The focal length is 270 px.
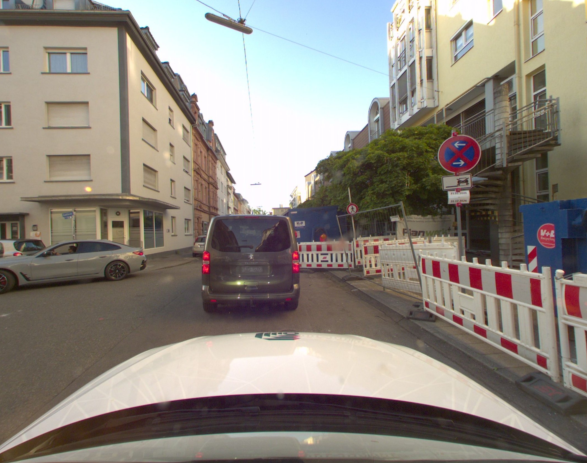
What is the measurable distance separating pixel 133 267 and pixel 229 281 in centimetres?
637

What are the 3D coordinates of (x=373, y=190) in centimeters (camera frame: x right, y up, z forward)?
(269, 140, 947)

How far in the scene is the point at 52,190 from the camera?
41.7ft

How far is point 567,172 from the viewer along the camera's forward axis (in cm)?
937

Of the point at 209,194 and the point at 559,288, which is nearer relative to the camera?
the point at 559,288

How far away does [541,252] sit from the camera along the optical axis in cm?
408

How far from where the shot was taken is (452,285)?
3.90 metres

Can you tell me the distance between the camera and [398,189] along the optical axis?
30.6 ft

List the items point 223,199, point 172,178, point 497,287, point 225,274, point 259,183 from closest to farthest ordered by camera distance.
point 497,287 → point 225,274 → point 172,178 → point 259,183 → point 223,199

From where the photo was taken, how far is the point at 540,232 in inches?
160

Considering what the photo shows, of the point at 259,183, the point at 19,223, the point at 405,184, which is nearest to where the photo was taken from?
the point at 405,184

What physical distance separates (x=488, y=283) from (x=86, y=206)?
1613 cm

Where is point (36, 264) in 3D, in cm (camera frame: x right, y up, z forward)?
(-760, -96, 737)

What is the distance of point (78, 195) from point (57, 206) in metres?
1.20

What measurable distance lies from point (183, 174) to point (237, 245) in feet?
67.6

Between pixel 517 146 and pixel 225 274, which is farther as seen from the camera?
pixel 517 146

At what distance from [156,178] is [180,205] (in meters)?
4.73

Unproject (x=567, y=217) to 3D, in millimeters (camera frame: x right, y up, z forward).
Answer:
(3353, 176, 3590)

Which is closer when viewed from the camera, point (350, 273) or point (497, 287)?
point (497, 287)

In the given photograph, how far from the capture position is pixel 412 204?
421 inches

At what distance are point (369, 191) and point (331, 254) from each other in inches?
136

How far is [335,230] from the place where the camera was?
39.7ft

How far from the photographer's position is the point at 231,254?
15.4 feet
